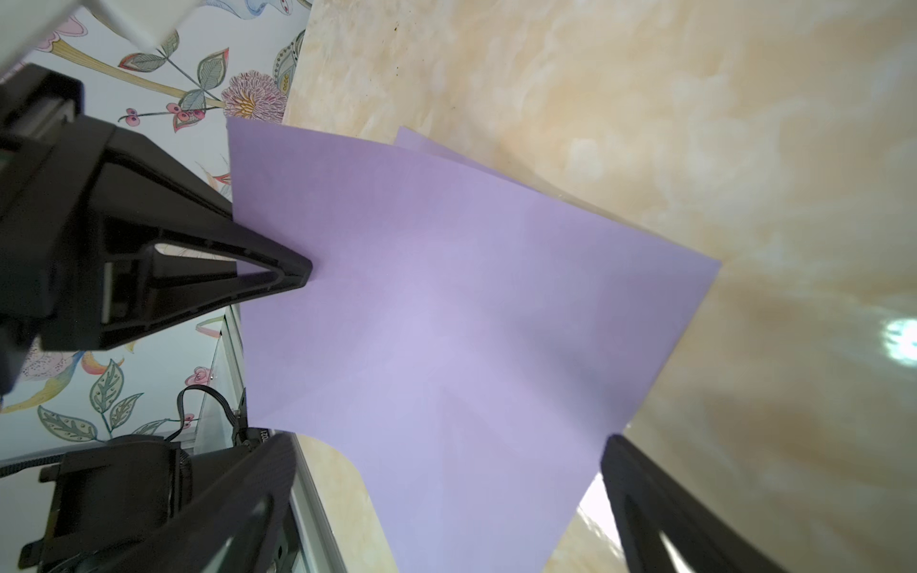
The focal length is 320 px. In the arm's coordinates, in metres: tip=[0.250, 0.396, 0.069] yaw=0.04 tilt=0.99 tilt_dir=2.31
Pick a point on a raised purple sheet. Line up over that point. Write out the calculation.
Raised purple sheet: at (447, 322)
Spot straight below the gripper: (542, 430)
Error right in the picture ≈ -0.048 m
Error up in the picture ≈ 0.045 m
Picture right, in the arm's axes = (cos(yaw), sin(yaw)) = (cos(0.04), sin(0.04)) = (0.999, 0.040)
Picture up, in the arm's axes = (-sin(yaw), cos(yaw)) = (-0.040, 0.999)
Move = error right × picture right + error up × picture up = -0.048 × (0.999, 0.040) + 0.045 × (-0.040, 0.999) = (-0.050, 0.043) m
New position = tip + move = (0.250, 0.396) + (-0.050, 0.043) = (0.200, 0.439) m
Distance to move = √((-0.050)² + 0.043²) = 0.066 m
Lined up before the move (within 0.02 m)? 0.066 ≥ 0.02, so no
